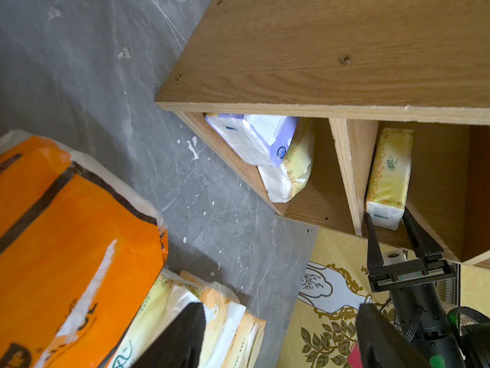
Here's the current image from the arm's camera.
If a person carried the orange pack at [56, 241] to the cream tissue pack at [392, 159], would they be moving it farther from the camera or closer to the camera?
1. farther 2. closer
1

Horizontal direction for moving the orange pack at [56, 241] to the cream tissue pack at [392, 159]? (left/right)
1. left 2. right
2

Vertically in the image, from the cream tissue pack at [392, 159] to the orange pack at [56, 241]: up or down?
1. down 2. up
1

